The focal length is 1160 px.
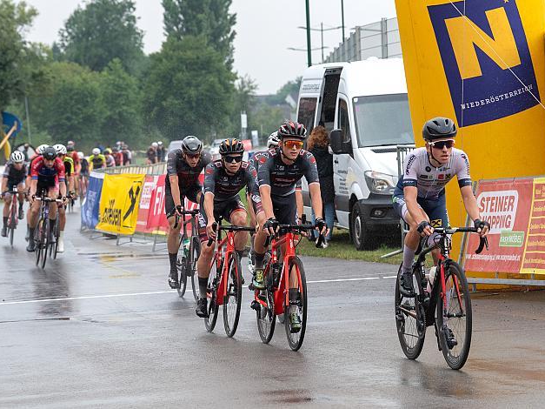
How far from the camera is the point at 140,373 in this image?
29.0 ft

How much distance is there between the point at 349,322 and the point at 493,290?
2.62 meters

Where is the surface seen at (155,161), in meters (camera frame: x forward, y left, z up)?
(54.86, 5.55, 2.04)

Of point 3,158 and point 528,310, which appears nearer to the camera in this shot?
point 528,310

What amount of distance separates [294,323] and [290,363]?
2.19 ft

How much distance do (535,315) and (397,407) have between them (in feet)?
14.9

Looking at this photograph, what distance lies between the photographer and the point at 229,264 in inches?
430

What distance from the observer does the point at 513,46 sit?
43.1ft

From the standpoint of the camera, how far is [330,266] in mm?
17134

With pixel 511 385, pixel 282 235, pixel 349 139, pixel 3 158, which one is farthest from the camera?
pixel 3 158

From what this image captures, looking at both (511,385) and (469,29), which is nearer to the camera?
(511,385)

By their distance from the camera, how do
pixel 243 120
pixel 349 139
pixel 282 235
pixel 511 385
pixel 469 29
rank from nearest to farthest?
pixel 511 385, pixel 282 235, pixel 469 29, pixel 349 139, pixel 243 120

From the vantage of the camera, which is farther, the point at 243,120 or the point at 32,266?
the point at 243,120

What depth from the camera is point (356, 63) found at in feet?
65.8

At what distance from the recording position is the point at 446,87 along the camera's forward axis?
13.3 m

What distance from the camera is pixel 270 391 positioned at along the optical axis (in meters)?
7.92

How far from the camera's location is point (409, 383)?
8025 mm

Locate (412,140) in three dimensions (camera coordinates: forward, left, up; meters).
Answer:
(19.41, -2.34, 1.07)

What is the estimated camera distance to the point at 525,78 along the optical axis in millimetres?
13238

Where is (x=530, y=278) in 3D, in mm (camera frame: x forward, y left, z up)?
(12699, -2819, -802)

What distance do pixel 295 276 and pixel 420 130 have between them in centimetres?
434

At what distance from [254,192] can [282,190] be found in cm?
30

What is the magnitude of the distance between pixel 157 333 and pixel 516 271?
4.06 meters
